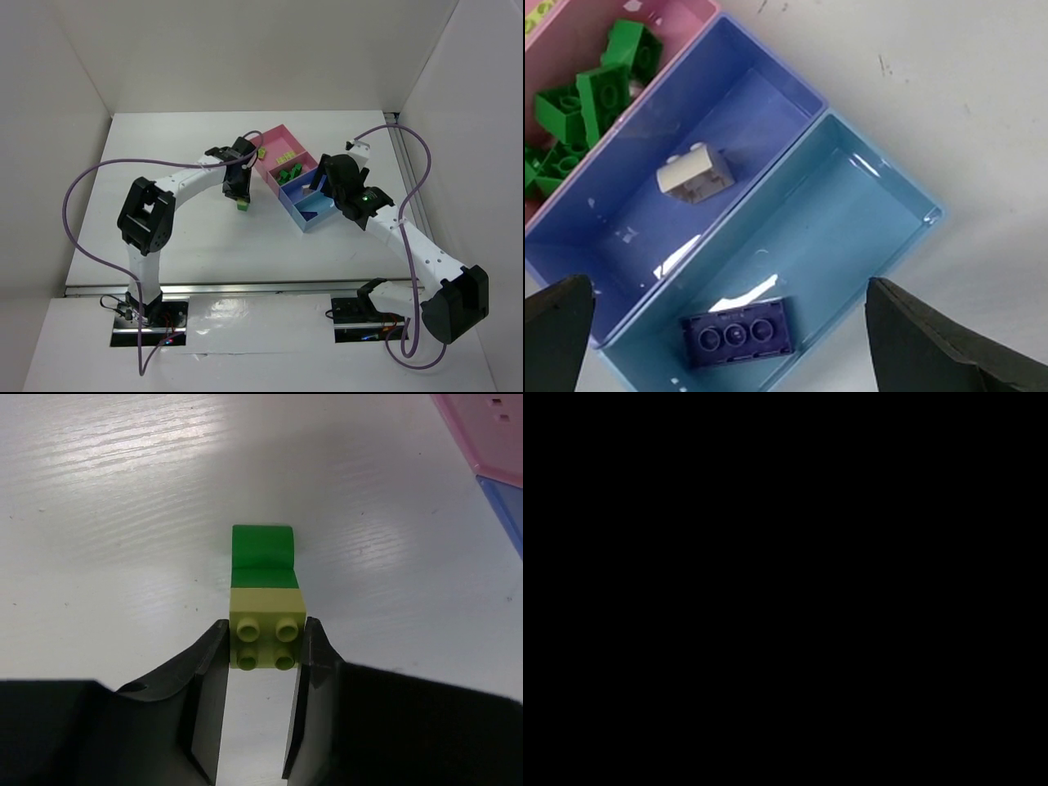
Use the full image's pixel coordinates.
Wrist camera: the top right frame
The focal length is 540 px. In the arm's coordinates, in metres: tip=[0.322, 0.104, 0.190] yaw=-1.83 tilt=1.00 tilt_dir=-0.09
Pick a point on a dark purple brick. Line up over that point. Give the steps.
Dark purple brick: pixel (738, 338)
Spot straight below the gripper: (811, 284)
Error right in the picture ≈ -0.042 m
Error up in the picture ≈ -0.031 m
Picture right, in the arm's axes = (cos(yaw), sin(yaw)) = (cos(-1.83), sin(-1.83)) = (-0.256, -0.967)
Picture up, in the arm's axes = (-sin(yaw), cos(yaw)) = (0.967, -0.256)
Move = error right × picture right + error up × picture up = -0.042 × (-0.256, -0.967) + (-0.031) × (0.967, -0.256) = (-0.019, 0.049) m
Target = tip + move = (0.322, 0.104) + (-0.019, 0.049) = (0.303, 0.153) m
Length of the move = √((-0.019)² + 0.049²) = 0.053 m
Lined up already (within 0.02 m)? 0.053 ≥ 0.02, so no
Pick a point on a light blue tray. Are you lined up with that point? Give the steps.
Light blue tray: pixel (872, 218)
Spot straight below the gripper: (811, 284)
Error right in the picture ≈ 0.034 m
Error up in the picture ≈ 0.038 m
Picture right, in the arm's axes = (cos(yaw), sin(yaw)) = (cos(-1.83), sin(-1.83)) = (-0.256, -0.967)
Picture up, in the arm's axes = (-sin(yaw), cos(yaw)) = (0.967, -0.256)
Move = error right × picture right + error up × picture up = 0.034 × (-0.256, -0.967) + 0.038 × (0.967, -0.256) = (0.028, -0.043) m
Target = tip + move = (0.322, 0.104) + (0.028, -0.043) = (0.350, 0.061) m
Length of the move = √(0.028² + (-0.043)²) = 0.051 m
Lined up (within 0.02 m)? 0.051 ≥ 0.02, so no
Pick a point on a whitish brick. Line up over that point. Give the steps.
Whitish brick: pixel (694, 173)
Spot straight below the gripper: (811, 284)
Error right in the picture ≈ -0.055 m
Error up in the picture ≈ 0.058 m
Picture right, in the arm's axes = (cos(yaw), sin(yaw)) = (cos(-1.83), sin(-1.83)) = (-0.256, -0.967)
Picture up, in the arm's axes = (-sin(yaw), cos(yaw)) = (0.967, -0.256)
Move = error right × picture right + error up × picture up = -0.055 × (-0.256, -0.967) + 0.058 × (0.967, -0.256) = (0.070, 0.038) m
Target = tip + move = (0.322, 0.104) + (0.070, 0.038) = (0.392, 0.142) m
Length of the move = √(0.070² + 0.038²) = 0.080 m
Lined up already (within 0.02 m)? 0.080 ≥ 0.02, so no
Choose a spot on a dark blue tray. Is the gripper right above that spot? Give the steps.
Dark blue tray: pixel (749, 116)
Spot straight below the gripper: (811, 284)
Error right in the picture ≈ -0.038 m
Error up in the picture ≈ 0.103 m
Picture right, in the arm's axes = (cos(yaw), sin(yaw)) = (cos(-1.83), sin(-1.83)) = (-0.256, -0.967)
Picture up, in the arm's axes = (-sin(yaw), cos(yaw)) = (0.967, -0.256)
Move = error right × picture right + error up × picture up = -0.038 × (-0.256, -0.967) + 0.103 × (0.967, -0.256) = (0.109, 0.010) m
Target = tip + move = (0.322, 0.104) + (0.109, 0.010) = (0.431, 0.114) m
Length of the move = √(0.109² + 0.010²) = 0.109 m
Lined up (within 0.02 m)? 0.109 ≥ 0.02, so no
